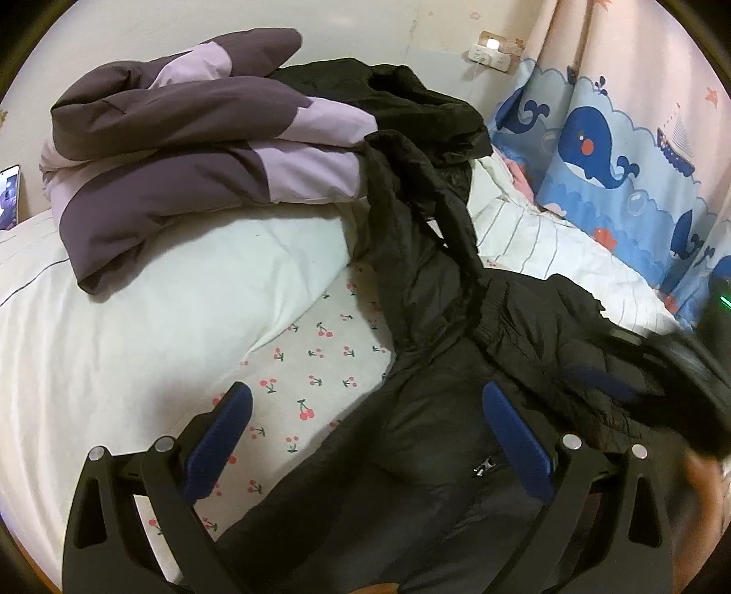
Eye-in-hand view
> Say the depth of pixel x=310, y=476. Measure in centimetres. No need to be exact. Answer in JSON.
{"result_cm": 16}
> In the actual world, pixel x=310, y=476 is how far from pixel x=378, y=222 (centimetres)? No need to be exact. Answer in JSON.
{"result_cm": 23}
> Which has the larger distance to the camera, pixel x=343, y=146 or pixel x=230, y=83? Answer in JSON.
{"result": "pixel x=343, y=146"}
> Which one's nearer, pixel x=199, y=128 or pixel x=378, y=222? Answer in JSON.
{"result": "pixel x=199, y=128"}
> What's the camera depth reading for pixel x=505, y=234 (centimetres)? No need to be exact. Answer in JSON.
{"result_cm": 55}
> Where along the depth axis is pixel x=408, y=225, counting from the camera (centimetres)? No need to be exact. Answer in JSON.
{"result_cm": 26}
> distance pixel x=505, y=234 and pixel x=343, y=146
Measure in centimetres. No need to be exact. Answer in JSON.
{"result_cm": 44}
